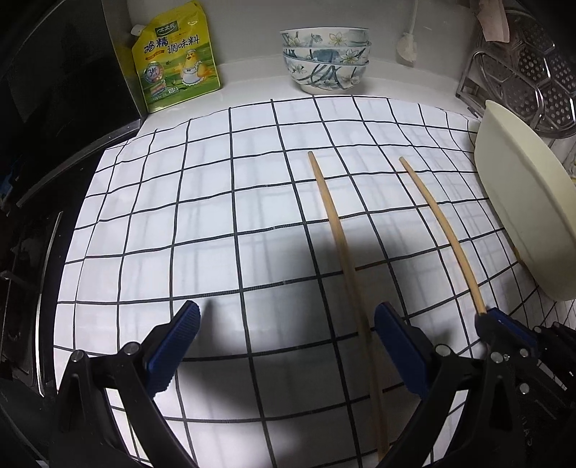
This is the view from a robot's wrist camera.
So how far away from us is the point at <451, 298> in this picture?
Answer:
11.7 cm
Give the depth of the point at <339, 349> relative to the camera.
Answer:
10.8 cm
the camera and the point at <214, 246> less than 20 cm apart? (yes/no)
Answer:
yes
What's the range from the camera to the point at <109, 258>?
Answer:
13.3 cm
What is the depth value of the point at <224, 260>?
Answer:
13.5 cm
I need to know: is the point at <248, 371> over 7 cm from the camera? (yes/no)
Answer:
yes
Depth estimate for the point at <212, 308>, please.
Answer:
12.0 cm
